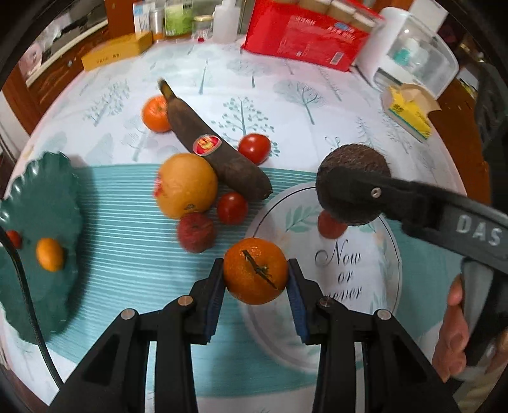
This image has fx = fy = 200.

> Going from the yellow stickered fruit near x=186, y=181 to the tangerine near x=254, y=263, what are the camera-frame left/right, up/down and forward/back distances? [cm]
Right: 5.0 centimeters, down: 4.9 centimeters, back: 3.8 centimeters.
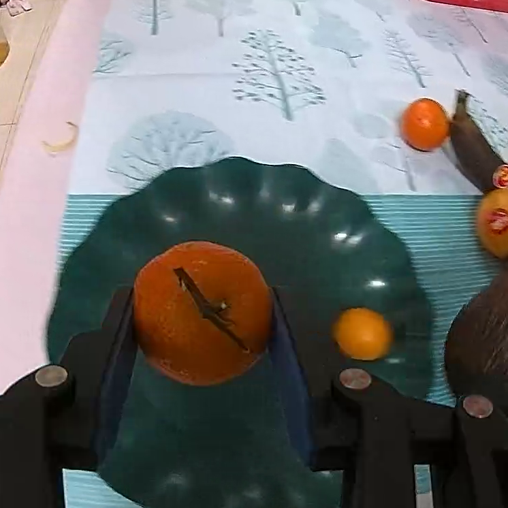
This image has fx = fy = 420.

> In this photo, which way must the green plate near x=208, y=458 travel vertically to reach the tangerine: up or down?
Up.
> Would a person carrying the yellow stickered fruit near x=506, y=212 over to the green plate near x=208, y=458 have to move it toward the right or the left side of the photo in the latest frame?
Left.
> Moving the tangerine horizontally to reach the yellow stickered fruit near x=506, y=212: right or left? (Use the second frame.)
Right.
